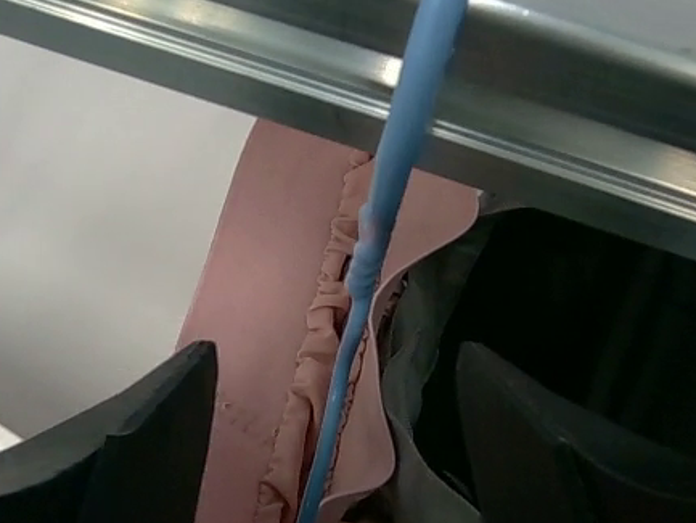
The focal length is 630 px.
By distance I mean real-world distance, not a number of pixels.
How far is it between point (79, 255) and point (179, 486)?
50.8 cm

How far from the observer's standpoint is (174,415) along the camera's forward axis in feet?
0.371

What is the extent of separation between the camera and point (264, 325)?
222 mm

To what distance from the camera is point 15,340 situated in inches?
21.33

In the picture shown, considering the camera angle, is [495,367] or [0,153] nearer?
[495,367]

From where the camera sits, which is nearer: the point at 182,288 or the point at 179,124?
the point at 182,288

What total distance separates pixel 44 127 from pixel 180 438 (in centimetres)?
59.6

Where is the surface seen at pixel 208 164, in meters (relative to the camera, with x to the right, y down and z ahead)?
(-0.136, -0.094, 0.613)

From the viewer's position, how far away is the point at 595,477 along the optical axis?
74 millimetres

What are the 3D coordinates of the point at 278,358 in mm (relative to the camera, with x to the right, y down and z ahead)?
(-24, 34, 218)

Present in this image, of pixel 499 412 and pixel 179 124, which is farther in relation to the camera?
pixel 179 124

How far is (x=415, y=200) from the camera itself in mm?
239

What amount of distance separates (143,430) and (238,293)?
130mm

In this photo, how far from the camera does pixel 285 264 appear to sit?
233mm

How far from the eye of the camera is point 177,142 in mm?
621

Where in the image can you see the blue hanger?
(384, 203)

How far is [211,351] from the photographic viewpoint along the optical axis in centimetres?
14.4

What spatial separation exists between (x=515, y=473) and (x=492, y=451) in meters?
0.015
